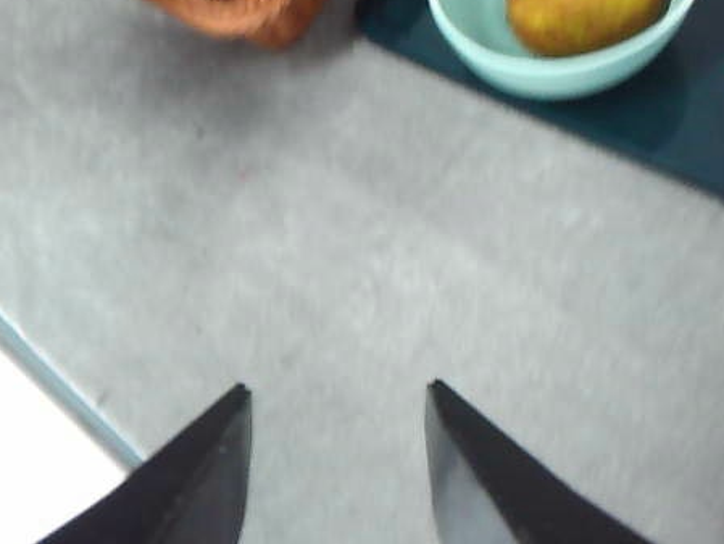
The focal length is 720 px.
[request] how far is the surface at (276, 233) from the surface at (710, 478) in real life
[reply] 225 millimetres
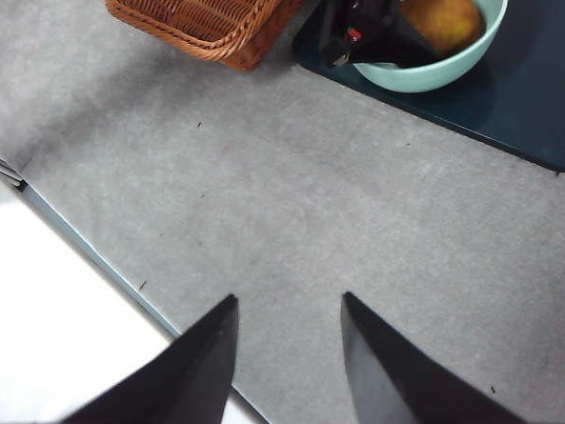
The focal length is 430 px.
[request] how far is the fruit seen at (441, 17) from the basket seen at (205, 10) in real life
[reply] 259 millimetres
